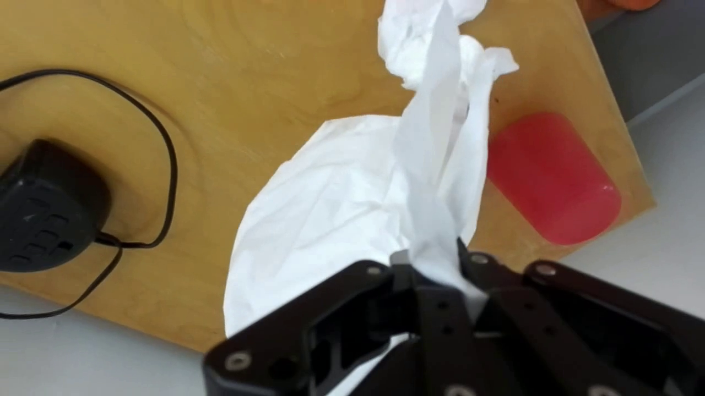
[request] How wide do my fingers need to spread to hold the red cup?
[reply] I'd say 66 mm.
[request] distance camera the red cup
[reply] It's 284 mm away.
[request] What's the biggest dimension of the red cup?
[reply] Probably 103 mm.
